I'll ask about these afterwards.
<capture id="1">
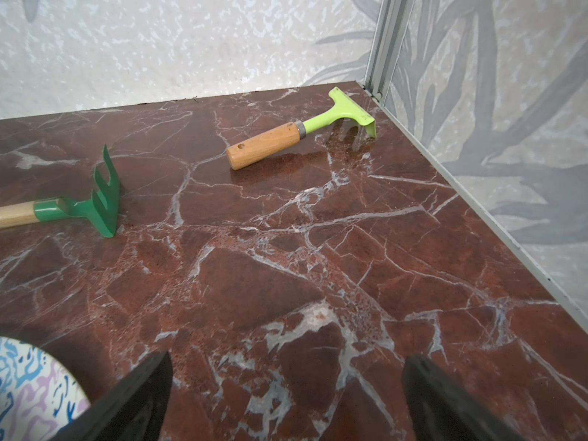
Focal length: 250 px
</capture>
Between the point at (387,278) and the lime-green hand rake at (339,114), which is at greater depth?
the lime-green hand rake at (339,114)
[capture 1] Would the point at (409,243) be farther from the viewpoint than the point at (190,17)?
no
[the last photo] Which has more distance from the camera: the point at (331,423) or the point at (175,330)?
the point at (175,330)
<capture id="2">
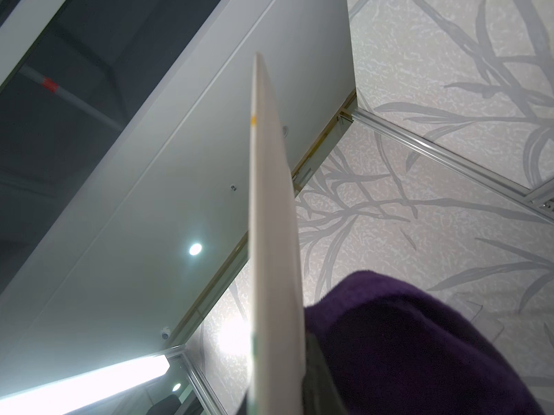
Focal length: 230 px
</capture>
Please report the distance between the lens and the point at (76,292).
~1.728m
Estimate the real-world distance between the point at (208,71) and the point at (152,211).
~1.004m
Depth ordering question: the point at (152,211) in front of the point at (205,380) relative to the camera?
no
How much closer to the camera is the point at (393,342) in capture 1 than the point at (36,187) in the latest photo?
1.481m
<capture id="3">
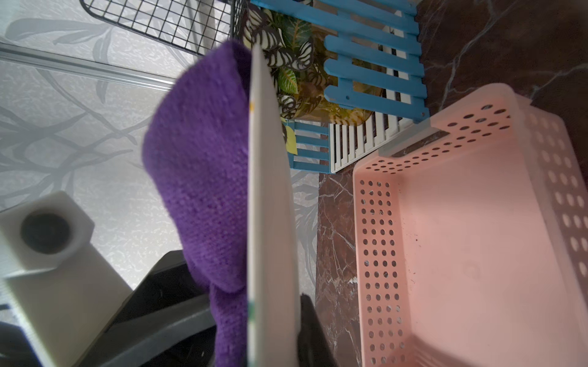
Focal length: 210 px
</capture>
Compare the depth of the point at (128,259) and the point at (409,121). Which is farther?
the point at (128,259)
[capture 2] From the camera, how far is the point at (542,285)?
~0.527m
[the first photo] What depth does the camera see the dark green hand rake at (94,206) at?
~0.187m
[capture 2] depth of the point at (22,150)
~1.712m
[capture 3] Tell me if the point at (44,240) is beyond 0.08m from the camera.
yes
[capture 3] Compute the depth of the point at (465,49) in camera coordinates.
~0.268m
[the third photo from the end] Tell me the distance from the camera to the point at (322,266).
~0.197m
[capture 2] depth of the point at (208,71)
~1.516m
